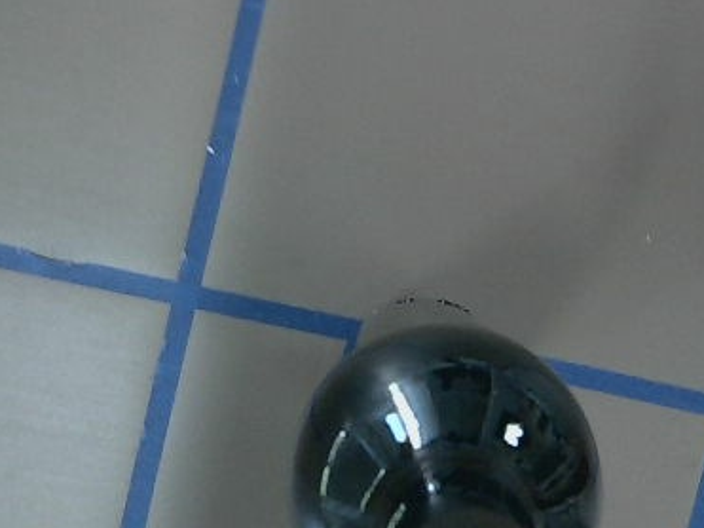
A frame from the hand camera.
- Give the depth of the spot at (x=226, y=452) relative to the camera. (Unit: mm) A rough figure will do.
= 372
- How far away does the spot at (x=224, y=71) sit from the point where this was shot? (Unit: mm) A rough figure will do.
= 359
- Next, the distance between the spot at (x=226, y=452) and the spot at (x=685, y=73). (Unit: mm) A rough figure will do.
= 253
- Guess how far the spot at (x=274, y=306) is from the lens. (Unit: mm) A rough figure will do.
= 368
- what's the real distance the spot at (x=209, y=128) to the spot at (x=274, y=306)
(Unit: mm) A rough figure will do.
= 78
- From this vantage point, how far off is the spot at (x=209, y=128)? (Unit: mm) A rough figure will do.
= 361
- what depth is the spot at (x=393, y=149) at
(Unit: mm) A rough figure will do.
= 365
